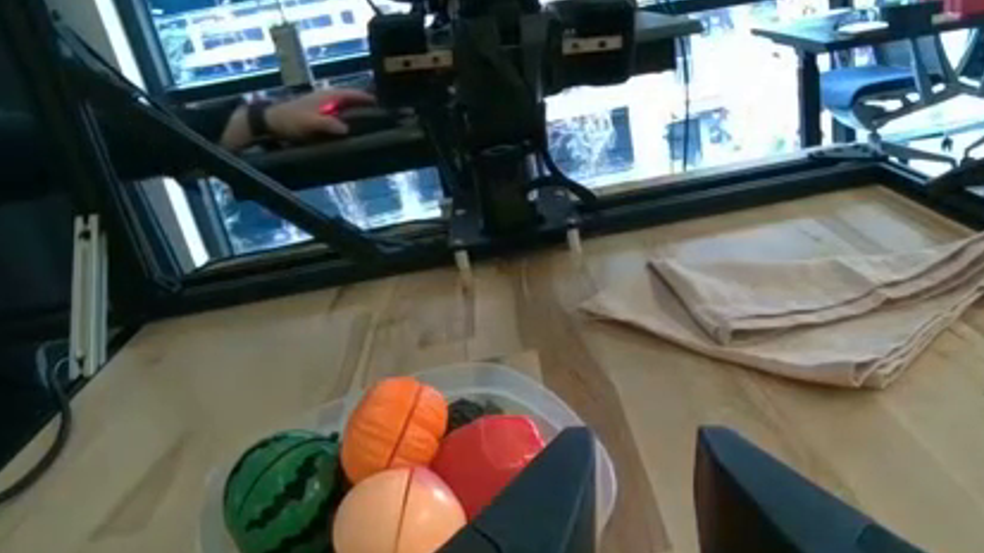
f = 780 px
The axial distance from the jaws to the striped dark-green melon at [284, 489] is 0.18 metres.
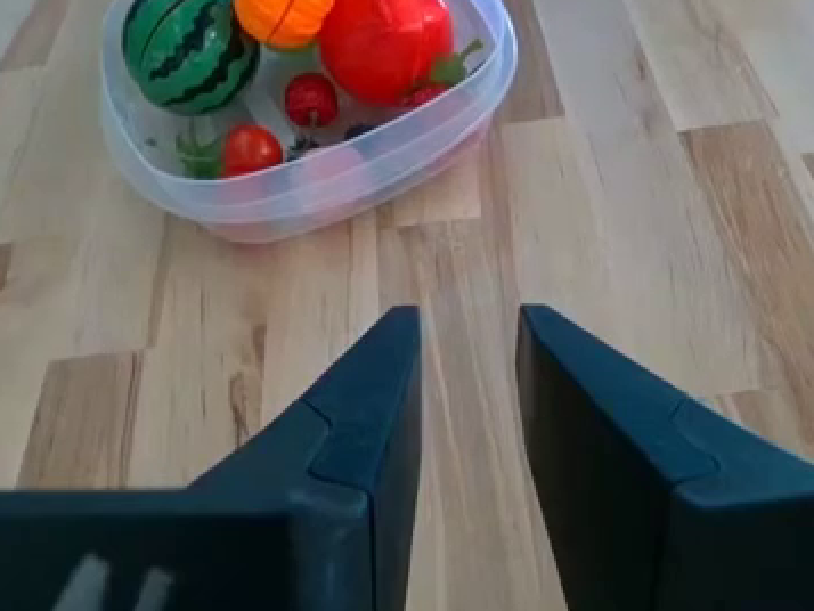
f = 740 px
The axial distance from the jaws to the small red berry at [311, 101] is 0.22 metres.
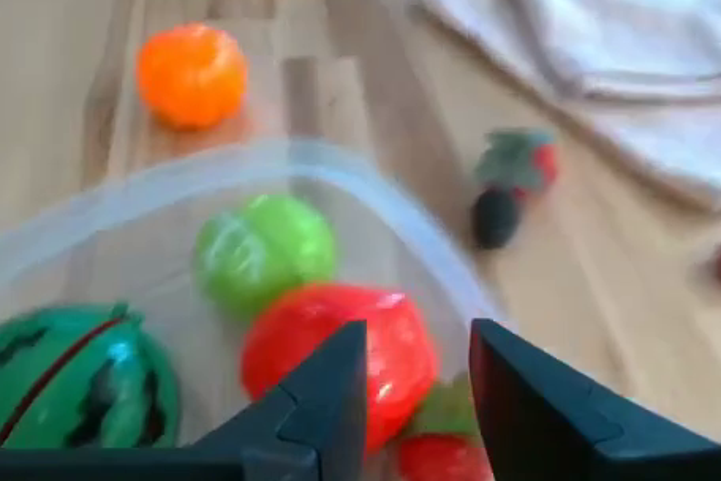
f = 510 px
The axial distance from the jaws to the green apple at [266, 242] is 0.07 metres.
